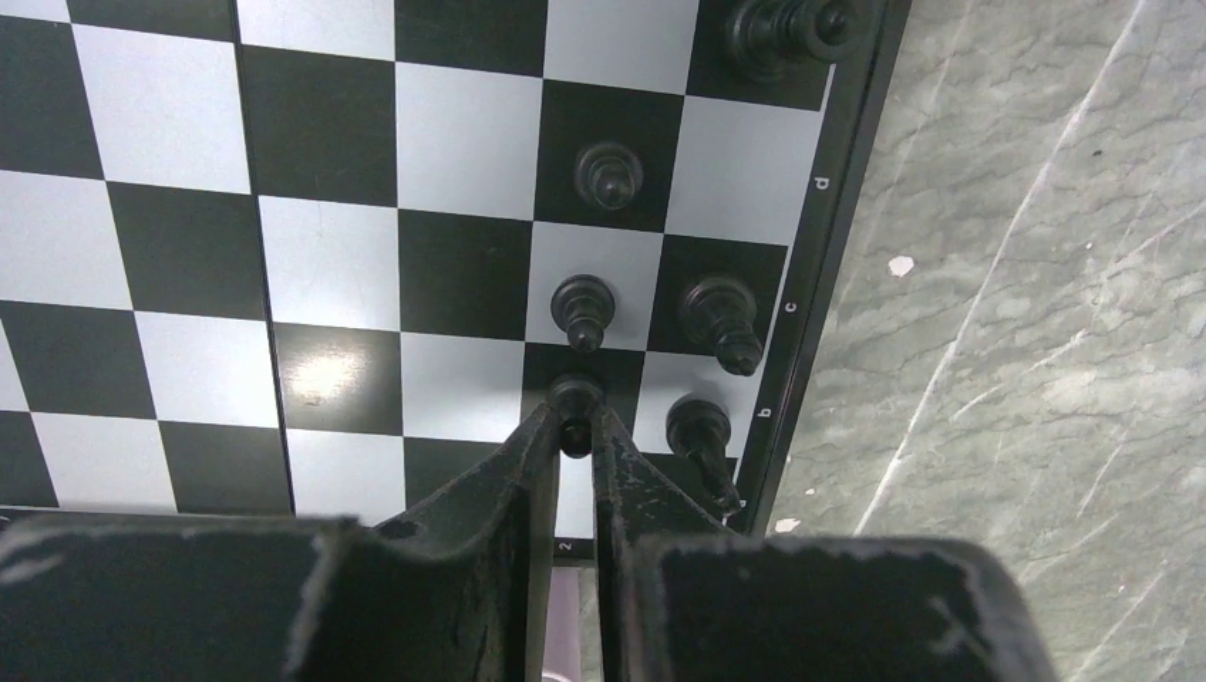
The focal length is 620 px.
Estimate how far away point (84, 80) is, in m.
0.128
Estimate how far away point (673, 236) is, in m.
0.149
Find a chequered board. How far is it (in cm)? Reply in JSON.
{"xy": [299, 226], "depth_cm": 14.3}
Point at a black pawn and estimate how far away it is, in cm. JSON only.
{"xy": [583, 301], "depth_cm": 14.8}
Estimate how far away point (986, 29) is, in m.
0.150
